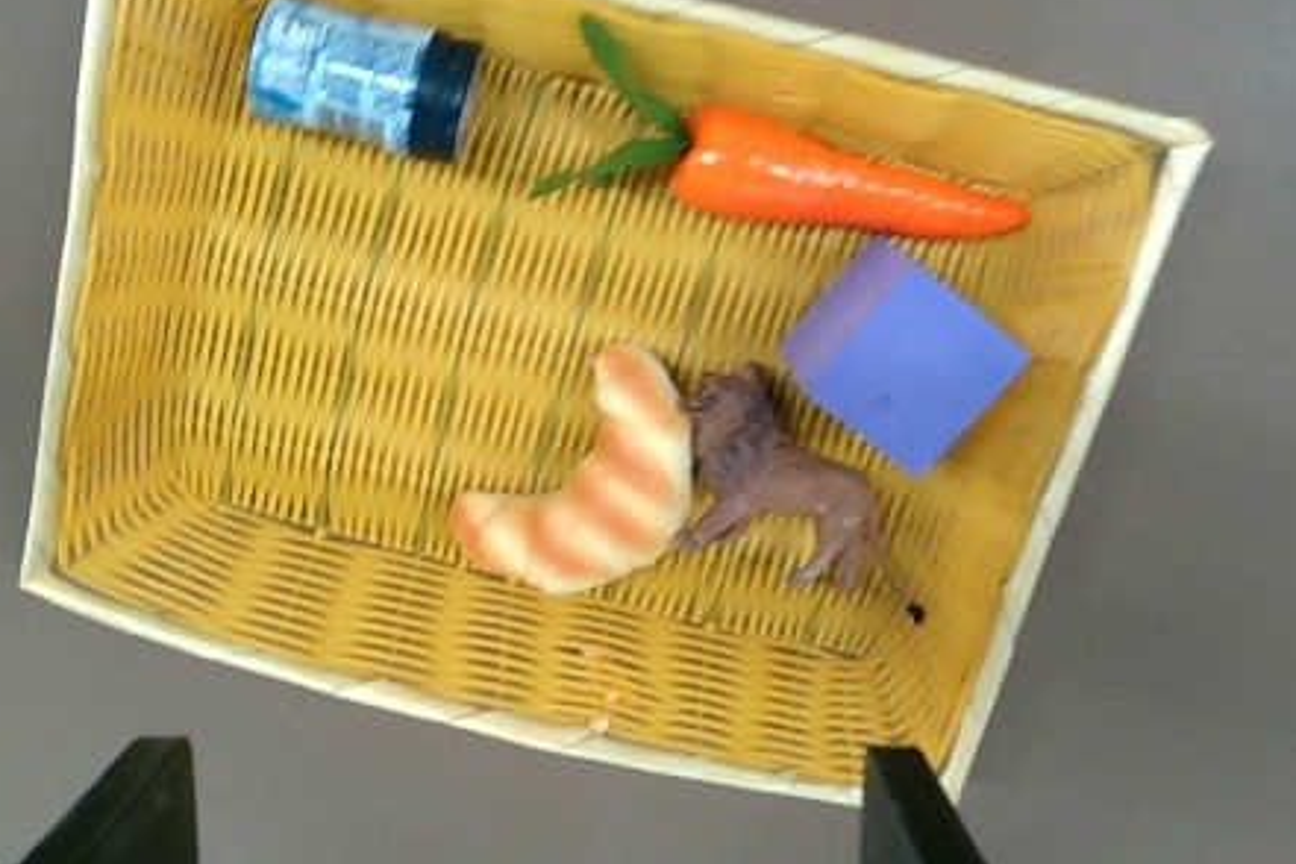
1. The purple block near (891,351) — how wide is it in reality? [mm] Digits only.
75
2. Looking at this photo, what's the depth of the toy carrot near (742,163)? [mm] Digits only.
425
